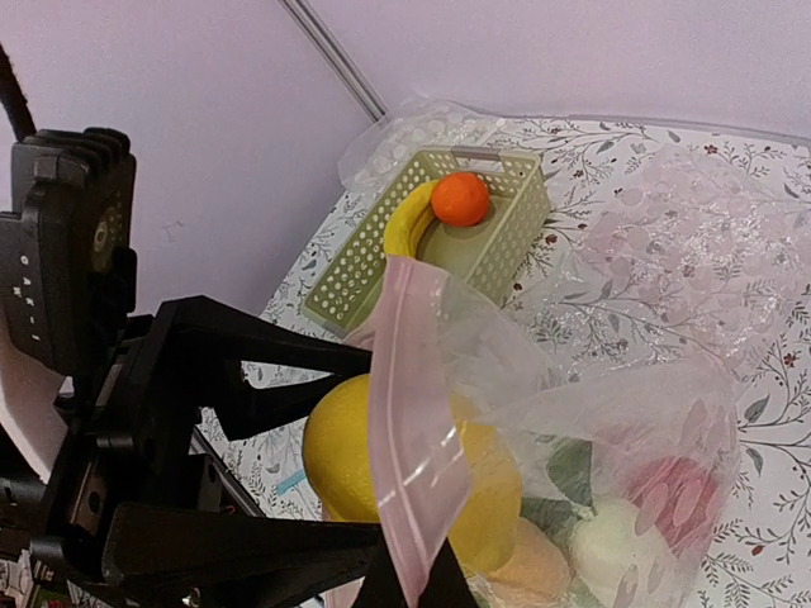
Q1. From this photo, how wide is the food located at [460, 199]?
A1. 7.6 cm.

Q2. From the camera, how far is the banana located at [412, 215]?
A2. 56.3 cm.

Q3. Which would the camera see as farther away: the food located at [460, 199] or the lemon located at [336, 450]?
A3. The food.

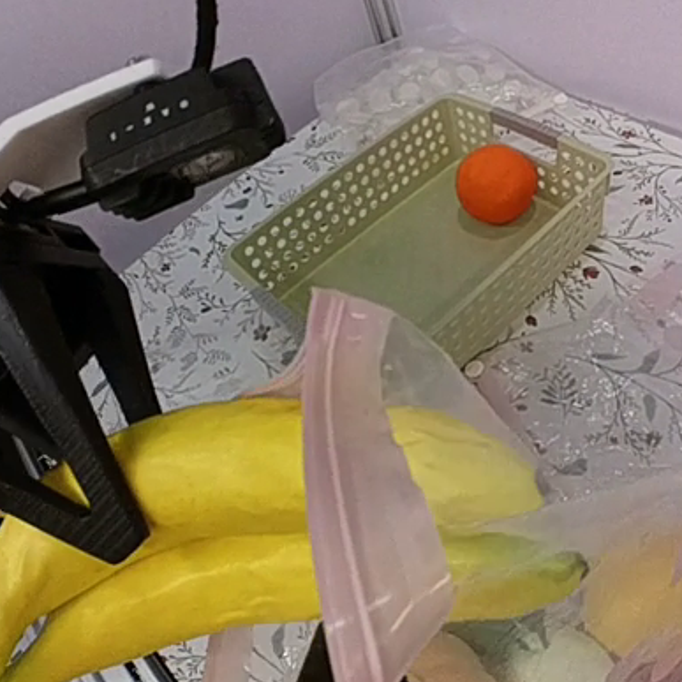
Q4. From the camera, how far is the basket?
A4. 59.6 cm.

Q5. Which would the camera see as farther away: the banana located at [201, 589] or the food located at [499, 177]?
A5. The food.

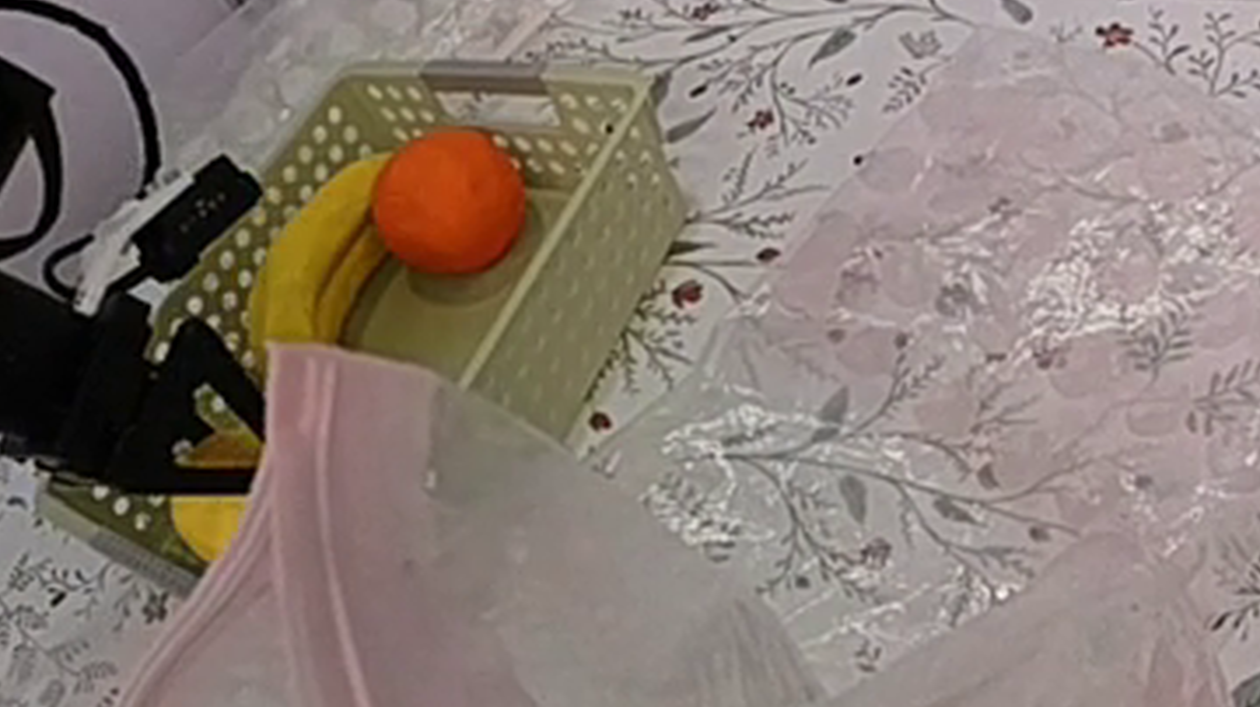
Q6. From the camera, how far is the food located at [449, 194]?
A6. 56.5 cm.

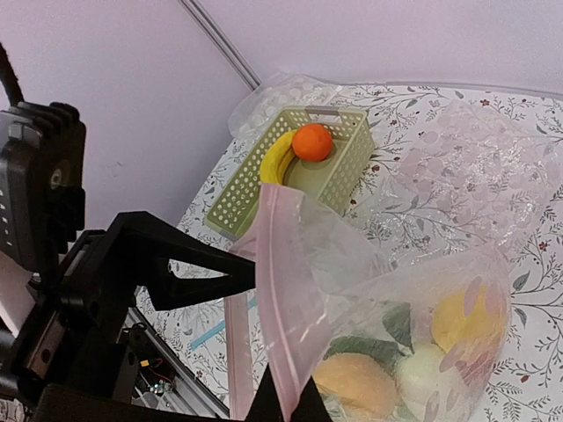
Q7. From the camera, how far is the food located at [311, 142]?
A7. 53.6 cm.

